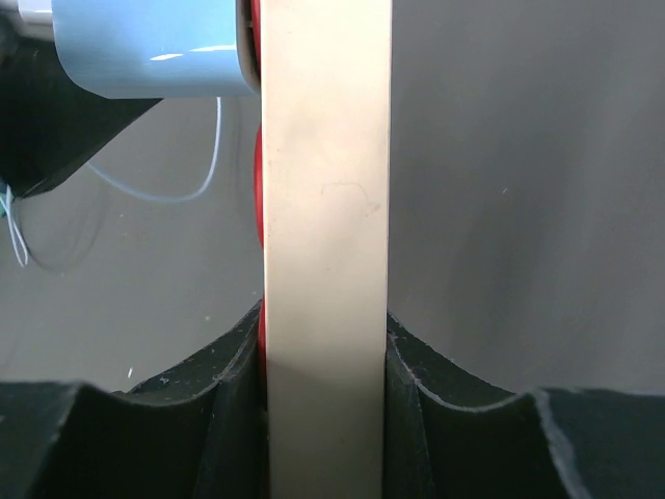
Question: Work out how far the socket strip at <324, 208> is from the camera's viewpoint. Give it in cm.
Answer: roughly 9.1 centimeters

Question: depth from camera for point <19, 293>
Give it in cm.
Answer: roughly 42.5 centimeters

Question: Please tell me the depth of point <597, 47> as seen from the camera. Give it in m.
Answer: roughly 0.225 meters

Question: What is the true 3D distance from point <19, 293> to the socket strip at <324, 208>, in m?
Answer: roughly 0.472 meters

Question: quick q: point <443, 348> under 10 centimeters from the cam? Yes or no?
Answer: no

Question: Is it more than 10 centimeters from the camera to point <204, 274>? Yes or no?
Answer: yes

